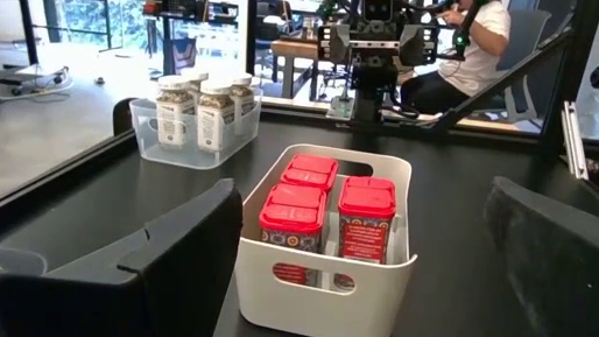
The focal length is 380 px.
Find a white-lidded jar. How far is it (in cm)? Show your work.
Position in the image: (176, 105)
Endpoints: (175, 76), (175, 147)
Apparent span = 147 - 76 = 71 px
True span ≈ 10.1 cm
Depth = focal length · true span / apparent span = 380 · 10.1 / 71 = 54.1 cm
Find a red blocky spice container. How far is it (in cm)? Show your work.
Position in the image: (367, 194)
Endpoints: (340, 213), (390, 223)
Apparent span = √((390 - 340)² + (223 - 213)²) = 51 px
True span ≈ 4.1 cm
Depth = focal length · true span / apparent span = 380 · 4.1 / 51 = 30.5 cm
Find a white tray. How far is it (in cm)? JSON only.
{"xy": [321, 311], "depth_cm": 26.5}
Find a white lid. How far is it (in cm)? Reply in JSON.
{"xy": [215, 88], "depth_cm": 52.2}
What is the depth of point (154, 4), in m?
2.775
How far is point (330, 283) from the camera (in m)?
0.269
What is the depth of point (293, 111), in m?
0.677
